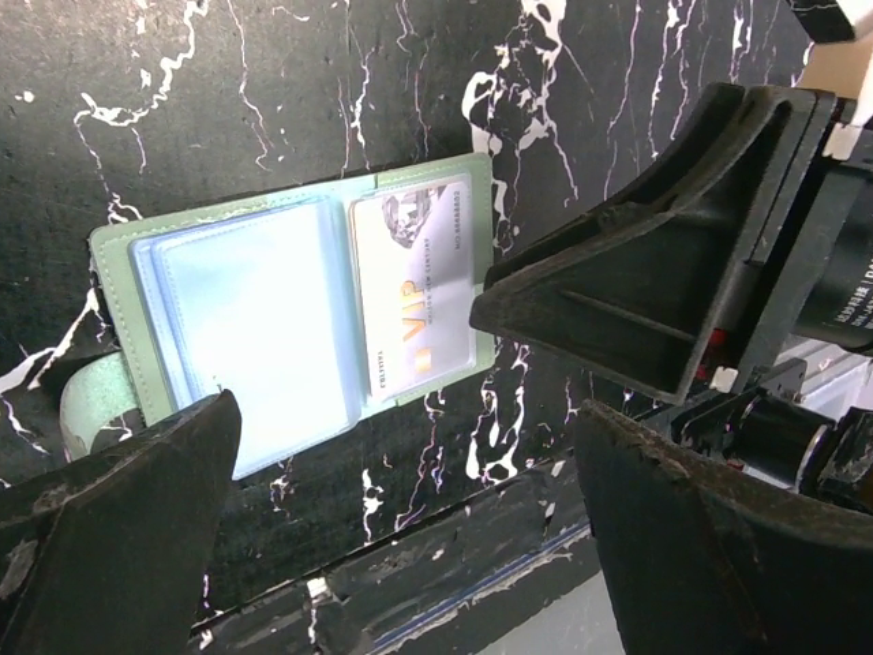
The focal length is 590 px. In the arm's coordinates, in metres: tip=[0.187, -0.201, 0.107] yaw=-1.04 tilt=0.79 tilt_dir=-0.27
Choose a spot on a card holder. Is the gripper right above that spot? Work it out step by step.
Card holder: pixel (291, 294)
Spot straight below the gripper: (271, 317)
Error right in the image: about 0.009 m
Error up in the image: about 0.007 m
Image right, in the arm's axes = (cos(yaw), sin(yaw)) = (cos(-1.04), sin(-1.04)) = (0.506, -0.862)
Image up, in the arm's axes = (-sin(yaw), cos(yaw)) = (0.862, 0.506)
Move = error right * image right + error up * image up = 0.009 * (0.506, -0.862) + 0.007 * (0.862, 0.506) = (0.011, -0.004) m
Target = tip + move = (0.187, -0.201) + (0.011, -0.004) = (0.198, -0.205) m
Length of the move = sqrt(0.011^2 + (-0.004)^2) = 0.012 m
Lined up (within 0.02 m)? 0.012 < 0.02, so yes
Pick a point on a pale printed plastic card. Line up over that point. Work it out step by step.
Pale printed plastic card: pixel (411, 225)
Spot straight below the gripper: (271, 317)
Error right in the image: about 0.063 m
Error up in the image: about 0.026 m
Image right, in the arm's axes = (cos(yaw), sin(yaw)) = (cos(-1.04), sin(-1.04)) = (0.506, -0.862)
Image up, in the arm's axes = (-sin(yaw), cos(yaw)) = (0.862, 0.506)
Move = error right * image right + error up * image up = 0.063 * (0.506, -0.862) + 0.026 * (0.862, 0.506) = (0.054, -0.041) m
Target = tip + move = (0.187, -0.201) + (0.054, -0.041) = (0.241, -0.242) m
Length of the move = sqrt(0.054^2 + (-0.041)^2) = 0.068 m
Lined up to begin with (within 0.02 m)? 0.068 >= 0.02, so no
